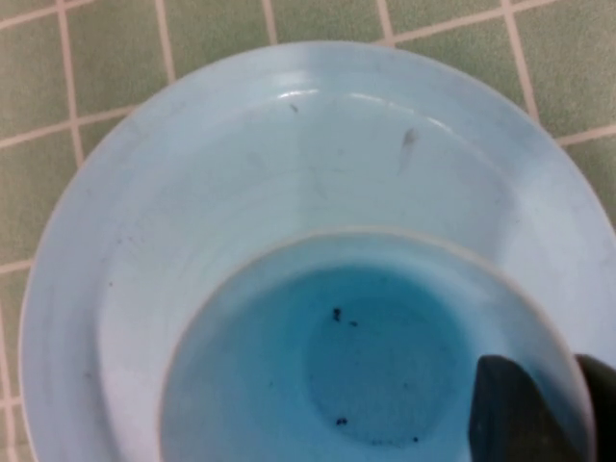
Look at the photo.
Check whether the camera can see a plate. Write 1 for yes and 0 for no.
1

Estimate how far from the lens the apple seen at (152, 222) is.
apple not found

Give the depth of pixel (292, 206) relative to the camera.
roughly 20.9 centimeters

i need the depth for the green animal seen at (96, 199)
can't see any green animal

